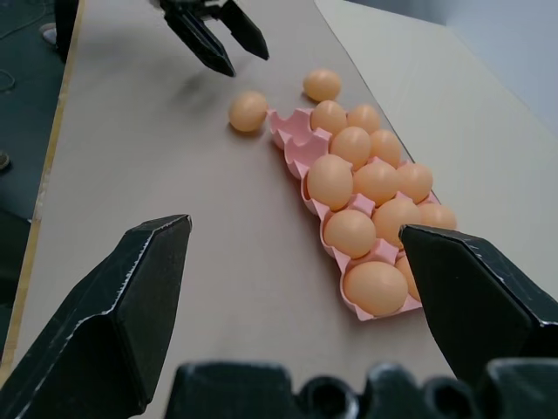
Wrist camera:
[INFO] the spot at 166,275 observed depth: 7.9 cm.
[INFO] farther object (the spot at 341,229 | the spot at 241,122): The spot at 241,122.
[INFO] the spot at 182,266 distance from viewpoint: 9.5 cm.
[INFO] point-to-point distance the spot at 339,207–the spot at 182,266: 21.2 cm.
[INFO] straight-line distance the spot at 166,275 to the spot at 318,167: 23.1 cm.
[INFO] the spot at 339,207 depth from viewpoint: 29.1 cm.
